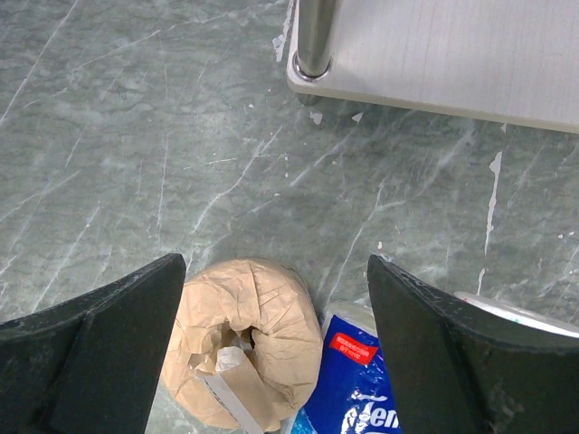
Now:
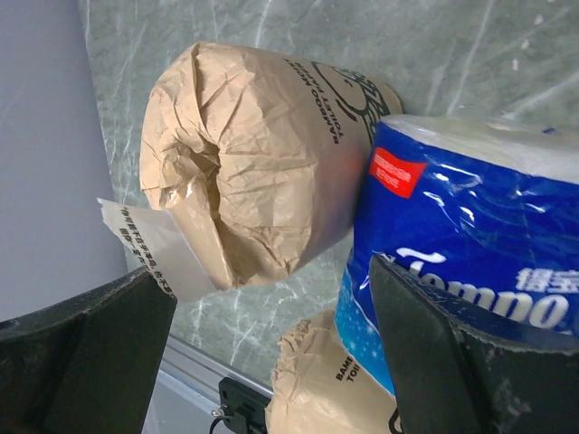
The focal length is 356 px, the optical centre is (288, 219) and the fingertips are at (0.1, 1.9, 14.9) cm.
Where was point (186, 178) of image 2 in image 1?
[214, 346]
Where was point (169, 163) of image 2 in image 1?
[209, 336]
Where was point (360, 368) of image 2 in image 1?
out of view
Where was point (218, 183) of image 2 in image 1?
[264, 355]
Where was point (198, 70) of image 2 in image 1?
[256, 282]
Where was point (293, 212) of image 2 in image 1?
[310, 375]
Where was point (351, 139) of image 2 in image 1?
[321, 325]
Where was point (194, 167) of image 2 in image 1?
[219, 337]
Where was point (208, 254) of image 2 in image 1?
[257, 405]
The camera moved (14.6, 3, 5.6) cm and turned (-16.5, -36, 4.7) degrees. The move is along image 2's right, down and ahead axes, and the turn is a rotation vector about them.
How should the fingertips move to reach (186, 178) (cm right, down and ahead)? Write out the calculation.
In image 1: (214, 346)
Lens distortion: small
Without the rotation = (214, 346) rotated by (16.5, 36, -4.7) degrees = (454, 237)
Parallax in x = 454 - 186 = 268 px
Pixels from centre = 454 - 288 = 166 px
Depth = (focal length * move right - pixels from centre * move ahead) / parallax = (356 * 14.6 - 166 * 5.6) / 268 = (5197.6 - 929.6) / 268 = 4268 / 268 = 15.9 cm
Right of the camera = (x - centre x) * depth / focal length = (186 - 288) * 15.9 / 356 = -4.6 cm
Down from the camera = (y - centre y) * depth / focal length = (178 - 219) * 15.9 / 356 = -1.8 cm
Offset = (right, down, depth) - fingertips = (-4.6, -1.8, 15.9) - (0.1, 1.9, 14.9) = (-4.7, -3.7, 1.0) cm
Between the fingers? no
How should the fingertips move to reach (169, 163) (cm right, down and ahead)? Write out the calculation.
In image 1: (209, 336)
Lens distortion: small
Without the rotation = (209, 336) rotated by (16.5, 36, -4.7) degrees = (448, 227)
Parallax in x = 448 - 169 = 279 px
Pixels from centre = 448 - 288 = 160 px
Depth = (focal length * move right - pixels from centre * move ahead) / parallax = (356 * 14.6 - 160 * 5.6) / 279 = (5197.6 - 896) / 279 = 4301.6 / 279 = 15.4 cm
Right of the camera = (x - centre x) * depth / focal length = (169 - 288) * 15.4 / 356 = -5.1 cm
Down from the camera = (y - centre y) * depth / focal length = (163 - 219) * 15.4 / 356 = -2.4 cm
Offset = (right, down, depth) - fingertips = (-5.1, -2.4, 15.4) - (0.1, 1.9, 14.9) = (-5.2, -4.3, 0.5) cm
Between the fingers? no
